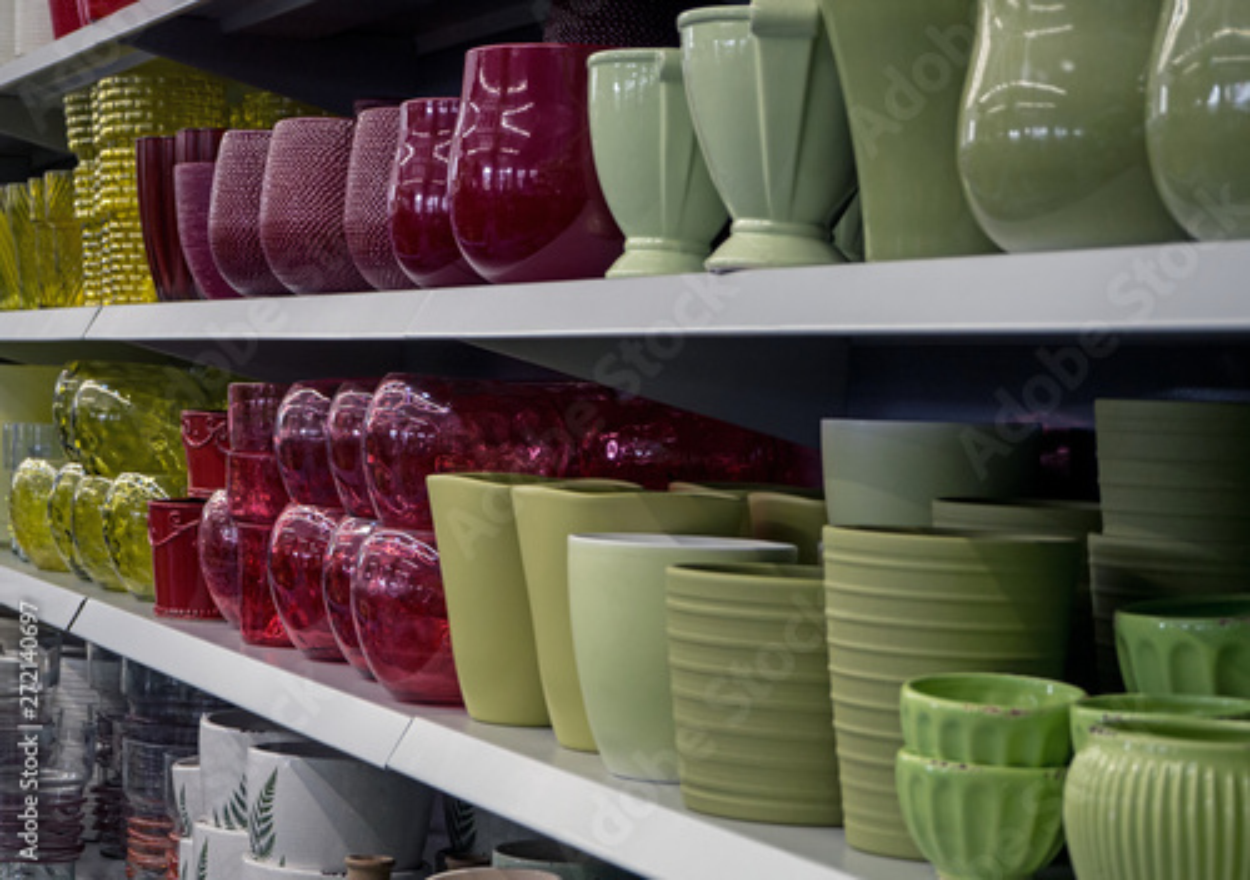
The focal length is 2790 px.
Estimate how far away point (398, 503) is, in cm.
223.8
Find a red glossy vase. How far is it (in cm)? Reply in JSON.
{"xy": [528, 168], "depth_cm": 203.6}
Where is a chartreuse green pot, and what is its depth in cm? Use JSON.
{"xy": [551, 568], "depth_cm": 194.0}
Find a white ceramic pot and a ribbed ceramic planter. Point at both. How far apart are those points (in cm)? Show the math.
White ceramic pot: at (331, 808), depth ≈ 234.9 cm
Ribbed ceramic planter: at (928, 636), depth ≈ 161.7 cm
Offset across the image ≈ 46.6 cm
Depth offset = 234.9 - 161.7 = 73.2 cm
Distance = √(offset across the image² + depth offset²) = √(46.6² + 73.2²) = 86.8 cm
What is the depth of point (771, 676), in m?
1.712
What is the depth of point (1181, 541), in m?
1.672
